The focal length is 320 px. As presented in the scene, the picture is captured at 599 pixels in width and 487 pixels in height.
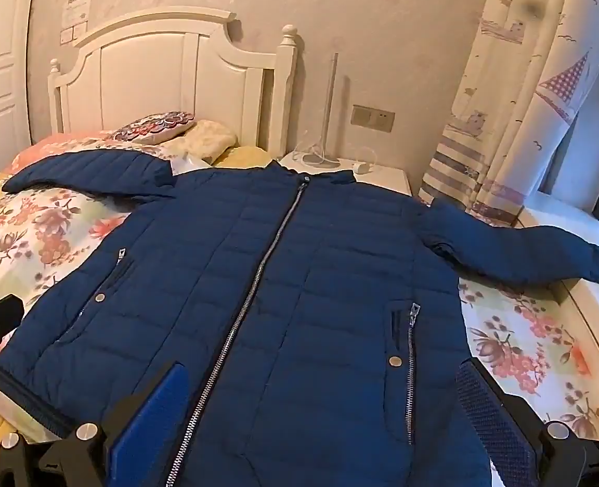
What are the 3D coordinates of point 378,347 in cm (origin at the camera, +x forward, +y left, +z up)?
(28.2, -7.3, -9.6)

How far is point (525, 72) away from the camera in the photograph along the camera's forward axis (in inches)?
24.01

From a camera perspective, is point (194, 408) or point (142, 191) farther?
point (142, 191)

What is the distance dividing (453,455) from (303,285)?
0.230m

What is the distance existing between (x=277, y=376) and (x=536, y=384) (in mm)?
312

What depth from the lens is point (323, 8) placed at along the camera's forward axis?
1064 millimetres

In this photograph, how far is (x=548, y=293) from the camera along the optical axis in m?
0.444

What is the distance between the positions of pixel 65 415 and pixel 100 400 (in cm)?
3.9

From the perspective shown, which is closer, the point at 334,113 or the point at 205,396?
the point at 205,396

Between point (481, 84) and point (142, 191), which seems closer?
point (142, 191)

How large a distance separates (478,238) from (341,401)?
1.112 feet

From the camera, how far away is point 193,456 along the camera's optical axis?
18.7 cm

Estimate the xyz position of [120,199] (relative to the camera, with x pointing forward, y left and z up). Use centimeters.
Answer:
(56.1, 35.3, 9.4)

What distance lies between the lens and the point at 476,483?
165 millimetres

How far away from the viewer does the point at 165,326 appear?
0.958 ft

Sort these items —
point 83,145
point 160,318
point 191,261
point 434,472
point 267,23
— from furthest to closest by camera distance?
point 267,23 > point 83,145 > point 191,261 > point 160,318 > point 434,472

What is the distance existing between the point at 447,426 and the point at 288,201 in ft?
1.377

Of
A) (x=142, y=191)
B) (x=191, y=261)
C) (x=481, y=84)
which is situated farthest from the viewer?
(x=481, y=84)

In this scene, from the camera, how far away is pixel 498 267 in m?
0.402

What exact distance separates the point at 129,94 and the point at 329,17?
103.7cm

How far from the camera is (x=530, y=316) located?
388mm

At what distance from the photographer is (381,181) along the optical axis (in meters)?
1.191

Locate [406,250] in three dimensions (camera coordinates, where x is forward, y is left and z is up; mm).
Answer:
(419, -145, -7)
